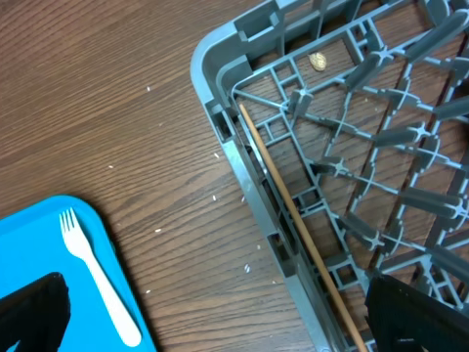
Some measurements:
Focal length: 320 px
How far forward along the approach axis does the fork sit relative to the gripper's fingertips? Roughly is fine.
Answer:
Roughly 20 cm
How far would my fingertips travel in a straight line to get to the grey dish rack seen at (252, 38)? Roughly is fine.
Answer:
Roughly 18 cm
how far should the hand go to the side and up or down to be in front of the thin wooden stick
Roughly is fine.
Answer:
Right by 12 cm, down by 17 cm
How far ahead of your fingertips is the thin wooden stick, counting only the way the gripper faces? Roughly is fine.
Answer:
Roughly 12 cm
